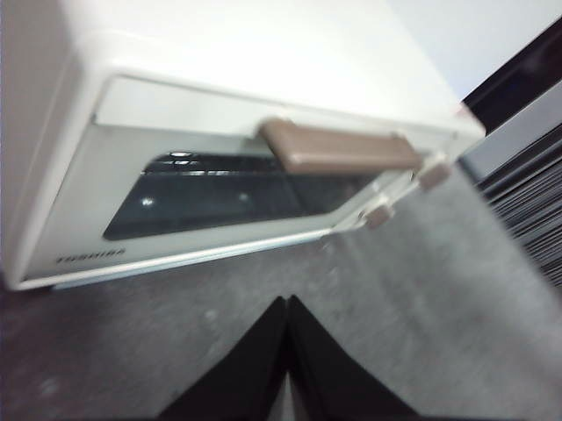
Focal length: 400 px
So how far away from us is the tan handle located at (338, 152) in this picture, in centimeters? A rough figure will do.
21 cm.

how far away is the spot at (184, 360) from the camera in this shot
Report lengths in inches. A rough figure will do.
12 in.

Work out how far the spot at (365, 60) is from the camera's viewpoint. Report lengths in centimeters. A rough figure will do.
28 cm.

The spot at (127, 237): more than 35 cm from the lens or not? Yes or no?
No.

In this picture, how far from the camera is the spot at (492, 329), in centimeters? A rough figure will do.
62 cm.

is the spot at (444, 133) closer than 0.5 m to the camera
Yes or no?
Yes.

